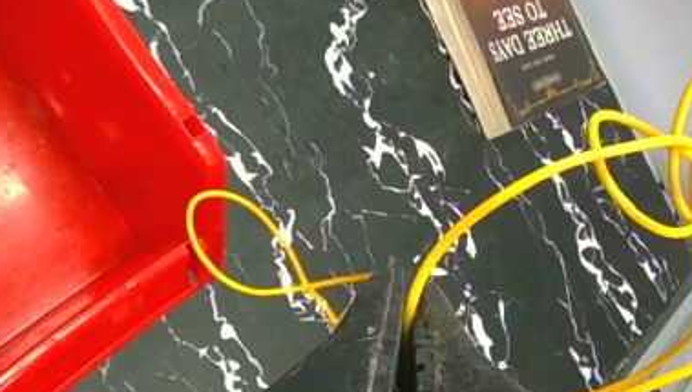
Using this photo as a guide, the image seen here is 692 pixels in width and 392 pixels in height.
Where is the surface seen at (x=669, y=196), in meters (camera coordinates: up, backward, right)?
(0.000, -0.633, 0.268)

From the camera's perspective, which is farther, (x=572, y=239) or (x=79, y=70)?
(x=572, y=239)

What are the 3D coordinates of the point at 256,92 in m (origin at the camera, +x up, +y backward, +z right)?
(0.053, -0.408, -0.044)

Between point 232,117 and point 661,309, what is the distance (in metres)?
0.37

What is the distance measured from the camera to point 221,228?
0.32m

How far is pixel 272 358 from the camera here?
0.38m

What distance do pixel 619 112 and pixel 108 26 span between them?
1.444 feet

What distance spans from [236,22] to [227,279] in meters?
0.14

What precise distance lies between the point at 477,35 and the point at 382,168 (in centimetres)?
11.8

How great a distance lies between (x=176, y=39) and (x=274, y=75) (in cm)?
5.5

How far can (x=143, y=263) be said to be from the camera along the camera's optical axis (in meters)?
0.31

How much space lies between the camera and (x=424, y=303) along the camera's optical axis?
130mm

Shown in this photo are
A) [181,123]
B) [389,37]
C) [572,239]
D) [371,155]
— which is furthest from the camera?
[572,239]

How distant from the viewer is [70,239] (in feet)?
1.09

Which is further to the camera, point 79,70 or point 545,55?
point 545,55

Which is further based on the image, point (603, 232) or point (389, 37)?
point (603, 232)

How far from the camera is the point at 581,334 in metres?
0.51

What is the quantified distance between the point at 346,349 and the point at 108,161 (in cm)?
24.8

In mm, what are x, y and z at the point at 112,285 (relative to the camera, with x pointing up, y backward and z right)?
(-33, -302, -86)

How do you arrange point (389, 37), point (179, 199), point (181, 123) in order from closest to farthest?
point (181, 123) → point (179, 199) → point (389, 37)

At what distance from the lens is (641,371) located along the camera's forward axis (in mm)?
545

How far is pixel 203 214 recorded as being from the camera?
0.31 meters

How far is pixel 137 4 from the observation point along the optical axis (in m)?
0.38
